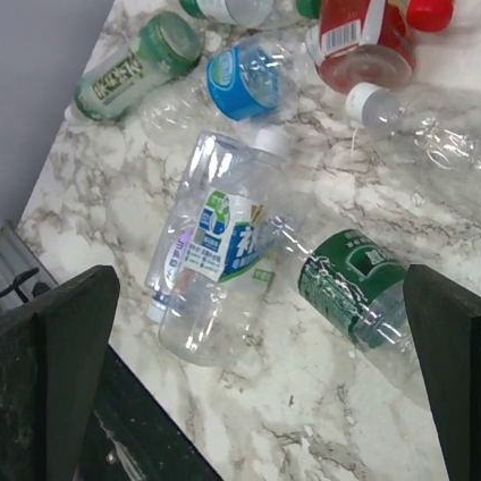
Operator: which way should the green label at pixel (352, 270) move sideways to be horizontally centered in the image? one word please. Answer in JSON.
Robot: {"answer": "left"}
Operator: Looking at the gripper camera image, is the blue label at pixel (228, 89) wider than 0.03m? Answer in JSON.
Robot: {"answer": true}
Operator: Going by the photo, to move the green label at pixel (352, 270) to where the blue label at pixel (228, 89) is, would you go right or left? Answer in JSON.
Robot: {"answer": "left"}
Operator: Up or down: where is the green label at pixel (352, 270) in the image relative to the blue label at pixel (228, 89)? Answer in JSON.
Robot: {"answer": "down"}
